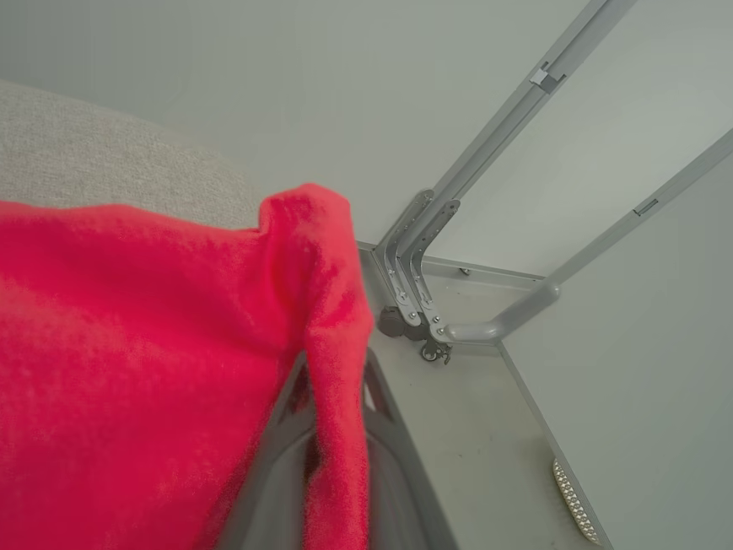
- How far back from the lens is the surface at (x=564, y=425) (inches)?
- 28.6 inches.
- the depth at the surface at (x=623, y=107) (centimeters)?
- 87.9 centimeters.
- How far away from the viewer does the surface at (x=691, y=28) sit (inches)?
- 30.4 inches.
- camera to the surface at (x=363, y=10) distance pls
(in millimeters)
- 580 millimeters.
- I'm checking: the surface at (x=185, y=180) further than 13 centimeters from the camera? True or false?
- True.
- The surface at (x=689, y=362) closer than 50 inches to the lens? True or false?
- True.
